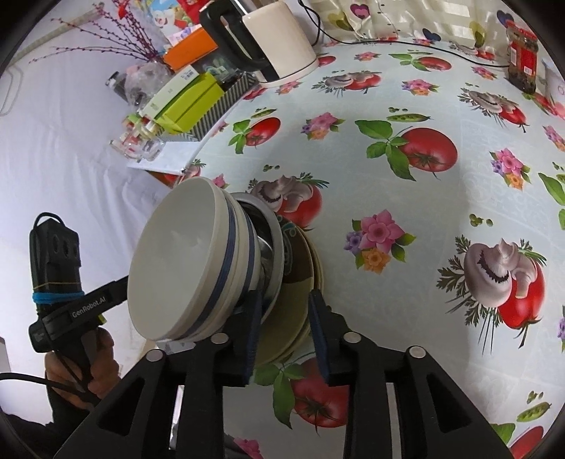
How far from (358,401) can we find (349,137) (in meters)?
0.25

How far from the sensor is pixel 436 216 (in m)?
0.15

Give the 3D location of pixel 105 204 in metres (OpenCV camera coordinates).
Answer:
(-0.863, -0.174, 0.791)

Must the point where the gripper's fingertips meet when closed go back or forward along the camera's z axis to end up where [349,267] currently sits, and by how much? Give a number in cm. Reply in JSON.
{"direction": "forward", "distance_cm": 4.5}

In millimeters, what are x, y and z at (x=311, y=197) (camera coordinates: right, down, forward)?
(30, -44, 220)

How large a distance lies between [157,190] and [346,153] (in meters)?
1.07

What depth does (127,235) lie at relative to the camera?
3.076 ft

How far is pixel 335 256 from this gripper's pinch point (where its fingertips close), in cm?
7.5

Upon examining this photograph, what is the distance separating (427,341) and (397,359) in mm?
89

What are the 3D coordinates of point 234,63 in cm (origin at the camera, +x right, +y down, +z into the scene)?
(-8.1, -30.4, 27.5)

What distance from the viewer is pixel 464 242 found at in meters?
0.13

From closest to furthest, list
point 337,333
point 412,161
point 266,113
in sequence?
point 337,333
point 412,161
point 266,113

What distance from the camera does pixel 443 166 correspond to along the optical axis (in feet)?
0.53

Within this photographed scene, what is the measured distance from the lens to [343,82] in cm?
27.9

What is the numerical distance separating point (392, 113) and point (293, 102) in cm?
17.0

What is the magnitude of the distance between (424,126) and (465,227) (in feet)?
0.43

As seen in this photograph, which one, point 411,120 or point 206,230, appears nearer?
point 206,230

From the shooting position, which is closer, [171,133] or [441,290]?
[441,290]

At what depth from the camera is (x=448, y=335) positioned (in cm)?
11.4

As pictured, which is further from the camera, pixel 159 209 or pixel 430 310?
pixel 159 209

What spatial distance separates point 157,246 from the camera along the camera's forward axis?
154 mm

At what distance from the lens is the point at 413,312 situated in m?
0.14

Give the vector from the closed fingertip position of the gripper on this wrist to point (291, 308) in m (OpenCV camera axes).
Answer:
(0.005, 0.012, 0.022)

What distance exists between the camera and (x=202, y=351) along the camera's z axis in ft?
0.22

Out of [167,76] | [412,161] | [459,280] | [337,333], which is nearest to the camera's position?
[337,333]

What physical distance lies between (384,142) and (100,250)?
4.061ft

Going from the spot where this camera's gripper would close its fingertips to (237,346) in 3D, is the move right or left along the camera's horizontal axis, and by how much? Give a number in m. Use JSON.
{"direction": "left", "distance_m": 0.018}
